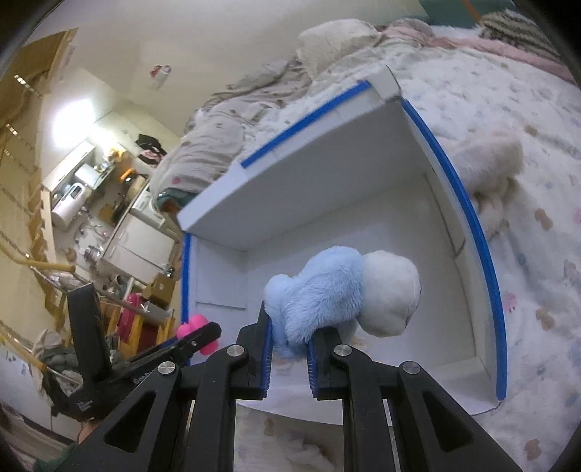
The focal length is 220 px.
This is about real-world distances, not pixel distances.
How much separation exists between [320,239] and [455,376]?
0.240 metres

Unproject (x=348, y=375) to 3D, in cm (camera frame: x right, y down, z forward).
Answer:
(2.0, 4.2, 6.6)

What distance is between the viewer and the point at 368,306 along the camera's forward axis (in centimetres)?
10.2

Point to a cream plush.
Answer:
(490, 170)

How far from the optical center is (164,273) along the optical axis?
227.3 centimetres

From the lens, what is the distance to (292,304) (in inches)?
4.12

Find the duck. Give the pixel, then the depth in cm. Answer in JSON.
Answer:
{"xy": [198, 321], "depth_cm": 22.0}

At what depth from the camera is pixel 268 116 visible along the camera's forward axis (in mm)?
939

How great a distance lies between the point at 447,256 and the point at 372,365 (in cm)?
18.8

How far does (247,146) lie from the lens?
830 millimetres

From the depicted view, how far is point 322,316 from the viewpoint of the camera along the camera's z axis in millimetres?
99

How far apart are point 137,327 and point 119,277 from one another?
1.015 m

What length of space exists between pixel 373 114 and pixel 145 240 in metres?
2.880

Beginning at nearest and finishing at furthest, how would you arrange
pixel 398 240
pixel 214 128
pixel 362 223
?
pixel 398 240 < pixel 362 223 < pixel 214 128

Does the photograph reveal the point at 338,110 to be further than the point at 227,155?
No

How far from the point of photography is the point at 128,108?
2.288 meters

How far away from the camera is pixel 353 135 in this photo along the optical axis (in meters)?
0.181

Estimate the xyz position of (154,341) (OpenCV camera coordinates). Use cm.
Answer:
(-112.6, 75.2, 151.4)

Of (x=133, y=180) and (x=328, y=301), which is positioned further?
(x=133, y=180)
